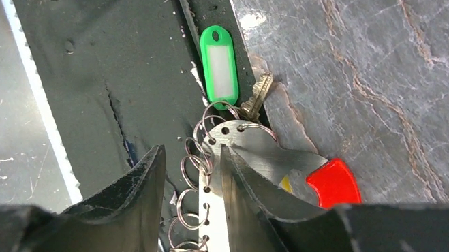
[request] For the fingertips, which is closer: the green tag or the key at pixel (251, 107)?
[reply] Of the green tag and the key at pixel (251, 107), the one closer to the gripper's fingertips is the key.
